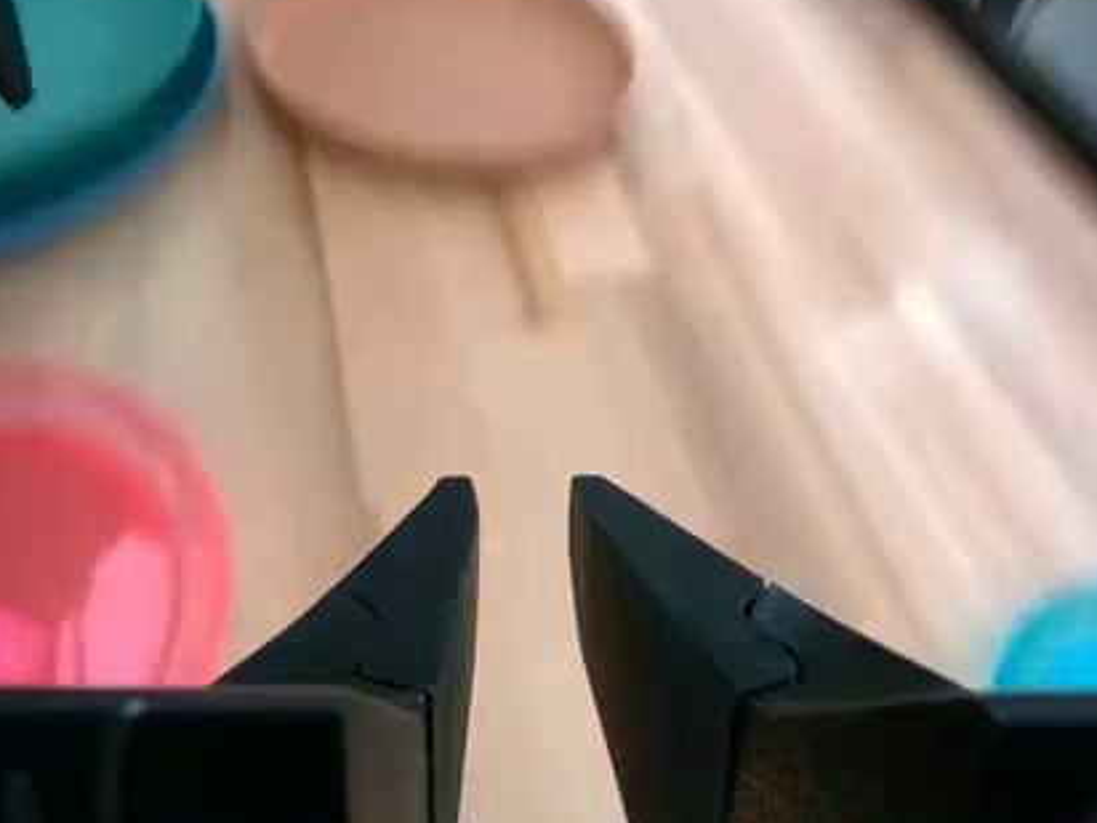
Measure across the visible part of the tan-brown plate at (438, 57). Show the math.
Physical size ≈ 18.9 cm
Opposite edges: (247, 33), (630, 75)
Size in pixels = √((630 − 247)² + (75 − 33)²) = 385 px
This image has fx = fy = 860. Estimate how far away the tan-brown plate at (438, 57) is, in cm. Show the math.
Distance = focal length × physical size ÷ size in pixels = 860 × 18.9 ÷ 385 = 42.2 cm
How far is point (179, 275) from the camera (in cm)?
31.8
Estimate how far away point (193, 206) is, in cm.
34.3
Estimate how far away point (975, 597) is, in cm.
27.5
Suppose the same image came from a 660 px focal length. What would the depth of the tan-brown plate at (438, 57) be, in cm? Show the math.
Distance = focal length × physical size ÷ size in pixels = 660 × 18.9 ÷ 385 = 32.4 cm
